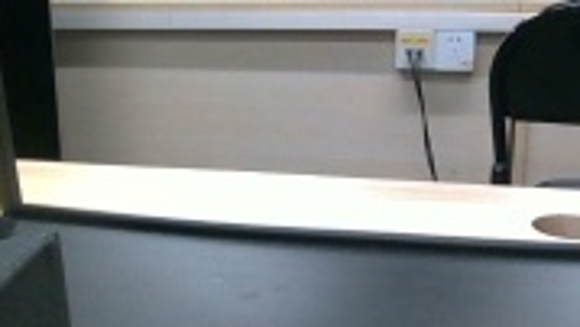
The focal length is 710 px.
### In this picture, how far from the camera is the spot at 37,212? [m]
I'd say 0.427 meters.

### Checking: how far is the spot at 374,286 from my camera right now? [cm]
Roughly 32.4 centimeters.

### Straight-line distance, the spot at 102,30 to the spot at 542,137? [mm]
Somewhere around 1061 millimeters.

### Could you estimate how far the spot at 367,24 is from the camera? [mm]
Roughly 1570 millimeters from the viewpoint.

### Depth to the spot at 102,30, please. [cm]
About 176.2 centimeters from the camera.

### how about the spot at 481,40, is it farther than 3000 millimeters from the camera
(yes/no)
No.

